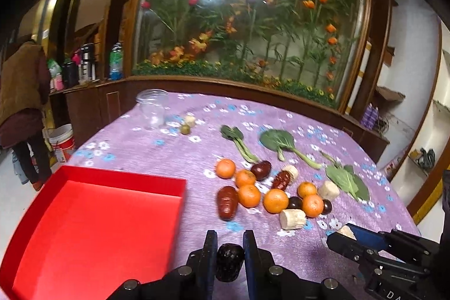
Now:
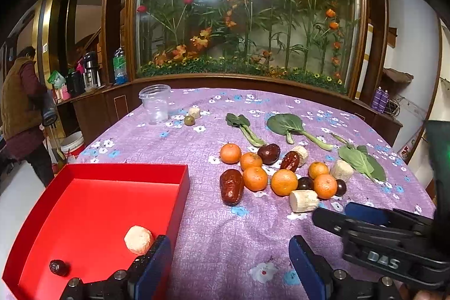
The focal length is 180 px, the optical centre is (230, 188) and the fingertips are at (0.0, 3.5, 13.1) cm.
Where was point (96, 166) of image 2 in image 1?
[94, 171]
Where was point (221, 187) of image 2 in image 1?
[218, 203]
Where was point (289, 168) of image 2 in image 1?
[280, 186]
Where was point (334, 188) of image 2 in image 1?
[321, 208]
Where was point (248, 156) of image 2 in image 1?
[243, 174]
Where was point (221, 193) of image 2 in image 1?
[217, 208]
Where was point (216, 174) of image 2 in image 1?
[212, 189]
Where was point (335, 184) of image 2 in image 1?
[322, 204]
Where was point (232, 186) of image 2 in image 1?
[228, 203]
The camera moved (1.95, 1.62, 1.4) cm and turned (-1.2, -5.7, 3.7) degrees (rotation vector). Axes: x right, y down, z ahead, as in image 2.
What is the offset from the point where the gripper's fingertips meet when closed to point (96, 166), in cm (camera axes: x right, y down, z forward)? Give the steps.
Same point in image 1: (94, 171)
Lens distortion: large, but it mostly cancels out here
Corrected for the turn = (94, 171) rotated by (1.2, 5.7, -3.7) degrees = (119, 176)
Parallax in x = 119 - 96 = 23 px
Pixels from centre = 119 - 230 = -111 px
Depth = (focal length × move right - pixels from centre × move ahead) / parallax = (180 × 1.95 - (-111) × 1.4) / 23 = (351 - (-155.4)) / 23 = 506.4 / 23 = 22.0 cm
Right of the camera ≈ -20.6 cm
Down from the camera ≈ -3.4 cm
Offset = (right, down, depth) - fingertips = (-20.6, -3.4, 22.0) - (0.0, 3.5, 13.1) = (-20.6, -6.9, 8.9) cm
Between the fingers? no
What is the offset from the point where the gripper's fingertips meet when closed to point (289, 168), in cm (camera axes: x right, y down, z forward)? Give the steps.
Same point in image 1: (280, 186)
Lens distortion: too large to triangulate
Depth ≈ 25.6 cm
Right of the camera ≈ 8.7 cm
Down from the camera ≈ -3.0 cm
Offset = (right, down, depth) - fingertips = (8.7, -3.0, 25.6) - (0.0, 3.5, 13.1) = (8.7, -6.5, 12.5) cm
Between the fingers? no
